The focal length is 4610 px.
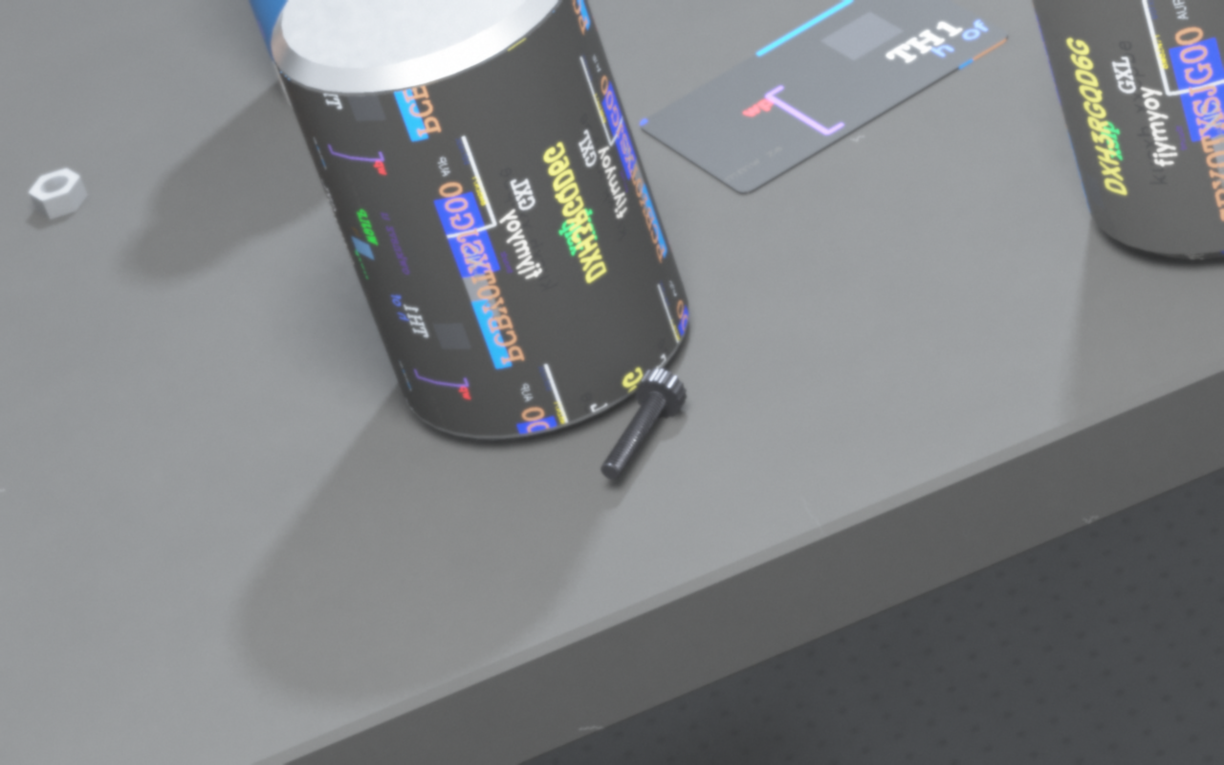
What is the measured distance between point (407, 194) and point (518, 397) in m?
0.06

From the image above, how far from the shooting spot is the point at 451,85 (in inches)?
41.37

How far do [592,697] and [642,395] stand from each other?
8.4 cm

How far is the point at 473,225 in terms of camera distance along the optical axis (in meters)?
1.07

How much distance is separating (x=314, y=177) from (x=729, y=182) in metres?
0.13

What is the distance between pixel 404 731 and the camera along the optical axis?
1046 millimetres

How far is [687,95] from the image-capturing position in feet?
4.00

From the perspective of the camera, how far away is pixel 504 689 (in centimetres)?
104.9

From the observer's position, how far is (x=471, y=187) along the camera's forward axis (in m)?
1.07

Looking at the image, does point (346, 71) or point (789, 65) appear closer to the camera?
point (346, 71)

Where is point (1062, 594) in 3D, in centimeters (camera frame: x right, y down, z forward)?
(24.7, 11.6, 252.8)

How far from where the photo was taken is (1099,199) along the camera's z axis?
1097 millimetres

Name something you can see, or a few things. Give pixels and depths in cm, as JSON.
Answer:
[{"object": "can", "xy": [487, 205], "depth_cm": 106.9}, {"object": "bolt", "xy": [654, 404], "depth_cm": 109.6}]

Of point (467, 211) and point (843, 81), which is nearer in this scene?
point (467, 211)

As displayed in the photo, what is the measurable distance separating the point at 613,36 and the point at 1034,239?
0.586 ft

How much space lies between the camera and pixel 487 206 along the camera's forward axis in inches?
42.10

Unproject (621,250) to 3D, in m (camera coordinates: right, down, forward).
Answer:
(0.002, -0.031, 1.094)

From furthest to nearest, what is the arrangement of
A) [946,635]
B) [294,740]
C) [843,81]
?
[946,635] > [843,81] > [294,740]
